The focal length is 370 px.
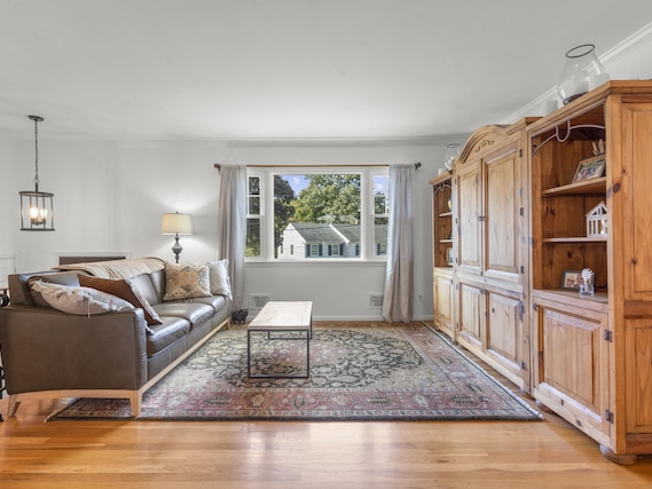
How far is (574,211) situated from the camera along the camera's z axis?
2.46 metres

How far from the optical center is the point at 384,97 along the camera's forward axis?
3.59 metres

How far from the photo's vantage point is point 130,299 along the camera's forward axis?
8.56ft

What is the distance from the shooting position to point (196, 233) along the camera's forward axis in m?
5.05

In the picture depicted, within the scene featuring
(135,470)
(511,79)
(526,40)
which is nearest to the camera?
(135,470)

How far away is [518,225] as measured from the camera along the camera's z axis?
8.68ft

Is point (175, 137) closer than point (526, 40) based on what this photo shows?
No

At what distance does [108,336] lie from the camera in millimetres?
2300

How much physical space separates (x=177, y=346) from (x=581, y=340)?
270 cm

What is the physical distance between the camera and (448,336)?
13.6 ft

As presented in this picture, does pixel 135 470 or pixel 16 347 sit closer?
pixel 135 470

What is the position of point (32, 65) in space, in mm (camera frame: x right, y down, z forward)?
(-2325, -1416, 2898)

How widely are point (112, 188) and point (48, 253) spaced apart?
4.14 feet

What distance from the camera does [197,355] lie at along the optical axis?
137 inches

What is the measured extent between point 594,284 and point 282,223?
376cm

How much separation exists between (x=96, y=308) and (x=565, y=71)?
126 inches

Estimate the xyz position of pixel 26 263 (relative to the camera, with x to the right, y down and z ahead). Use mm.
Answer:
(-4115, 269, 5030)

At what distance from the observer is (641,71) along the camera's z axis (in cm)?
260

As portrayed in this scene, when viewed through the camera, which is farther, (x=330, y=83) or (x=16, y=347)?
(x=330, y=83)

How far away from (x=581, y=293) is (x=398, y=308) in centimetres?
292

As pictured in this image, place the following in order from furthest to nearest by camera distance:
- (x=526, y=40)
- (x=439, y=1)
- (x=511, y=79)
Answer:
(x=511, y=79) > (x=526, y=40) > (x=439, y=1)

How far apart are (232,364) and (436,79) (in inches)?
121

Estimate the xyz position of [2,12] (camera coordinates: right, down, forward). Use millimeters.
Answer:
(-1964, -1413, 2221)
